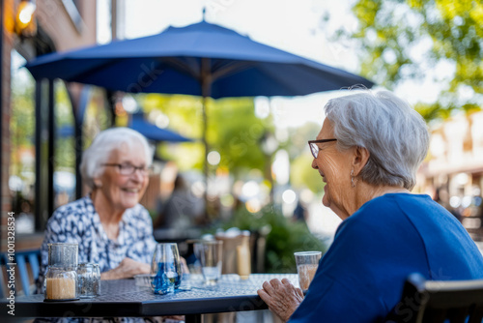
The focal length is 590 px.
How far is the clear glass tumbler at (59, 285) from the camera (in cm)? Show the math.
Endpoints: (60, 266), (60, 301)
True size ≈ 12.7 cm
Size in pixels = 301 − 266 = 35 px
Distance = focal length × true size / size in pixels = 590 × 12.7 / 35 = 214.1 cm
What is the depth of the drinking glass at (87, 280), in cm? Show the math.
Endpoints: (88, 263), (90, 297)
True size ≈ 13.6 cm
Size in pixels = √((90 − 88)² + (297 − 263)²) = 34 px
Distance = focal length × true size / size in pixels = 590 × 13.6 / 34 = 236.0 cm
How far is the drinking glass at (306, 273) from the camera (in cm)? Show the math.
Endpoints: (304, 251), (304, 291)
True size ≈ 17.0 cm
Size in pixels = 291 − 251 = 40 px
Distance = focal length × true size / size in pixels = 590 × 17.0 / 40 = 250.8 cm
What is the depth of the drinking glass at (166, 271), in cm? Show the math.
Endpoints: (166, 243), (166, 294)
True size ≈ 21.6 cm
Size in pixels = 294 − 243 = 51 px
Distance = focal length × true size / size in pixels = 590 × 21.6 / 51 = 249.9 cm
